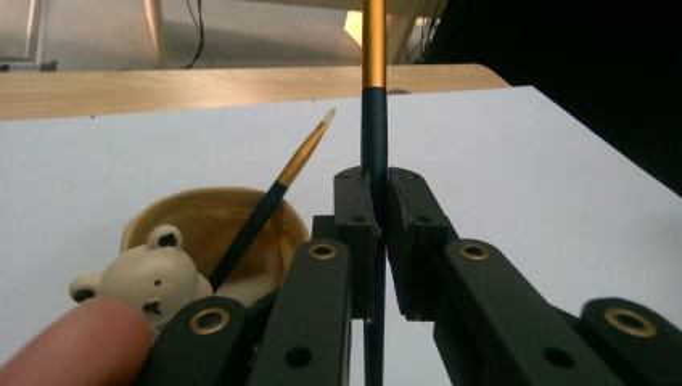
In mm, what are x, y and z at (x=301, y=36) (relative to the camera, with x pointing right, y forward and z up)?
(-215, 1999, 897)

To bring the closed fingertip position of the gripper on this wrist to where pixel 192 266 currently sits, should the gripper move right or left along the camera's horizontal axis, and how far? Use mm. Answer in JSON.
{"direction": "left", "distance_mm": 59}

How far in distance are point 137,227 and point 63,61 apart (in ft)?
5.59

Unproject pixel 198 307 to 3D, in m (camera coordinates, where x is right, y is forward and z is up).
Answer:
(-0.025, 0.062, -0.021)

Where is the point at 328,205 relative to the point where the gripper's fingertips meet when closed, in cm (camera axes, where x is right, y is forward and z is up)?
(-1.9, 16.3, -0.4)

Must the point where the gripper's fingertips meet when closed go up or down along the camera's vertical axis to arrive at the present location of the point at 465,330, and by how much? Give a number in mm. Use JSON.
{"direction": "down", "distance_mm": 20}

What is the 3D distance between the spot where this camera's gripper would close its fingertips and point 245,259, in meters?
0.12

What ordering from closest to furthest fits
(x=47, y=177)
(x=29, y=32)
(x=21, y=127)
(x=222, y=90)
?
1. (x=47, y=177)
2. (x=21, y=127)
3. (x=222, y=90)
4. (x=29, y=32)

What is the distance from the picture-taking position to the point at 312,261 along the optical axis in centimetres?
7.0

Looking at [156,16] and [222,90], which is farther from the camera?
[156,16]

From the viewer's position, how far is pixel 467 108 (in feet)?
1.46

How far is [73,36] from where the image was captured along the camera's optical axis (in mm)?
1515

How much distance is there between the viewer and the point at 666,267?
327 mm

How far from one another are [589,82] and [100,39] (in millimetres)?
1902

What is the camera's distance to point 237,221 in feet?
0.57

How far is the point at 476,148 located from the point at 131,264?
0.36 m

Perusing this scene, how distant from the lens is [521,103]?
49.5cm

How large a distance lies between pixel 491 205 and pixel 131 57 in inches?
67.22

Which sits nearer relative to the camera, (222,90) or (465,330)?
(465,330)

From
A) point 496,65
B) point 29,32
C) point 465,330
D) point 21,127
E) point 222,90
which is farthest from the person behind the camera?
point 29,32

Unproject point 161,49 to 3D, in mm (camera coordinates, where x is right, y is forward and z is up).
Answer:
(-736, 1434, 593)

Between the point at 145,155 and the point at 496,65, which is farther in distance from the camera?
the point at 496,65

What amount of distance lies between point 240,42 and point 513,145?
67.49 inches

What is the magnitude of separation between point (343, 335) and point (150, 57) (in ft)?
6.03

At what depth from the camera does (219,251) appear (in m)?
0.18

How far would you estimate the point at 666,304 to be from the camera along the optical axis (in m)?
0.29

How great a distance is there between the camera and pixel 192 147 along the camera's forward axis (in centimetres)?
28.1
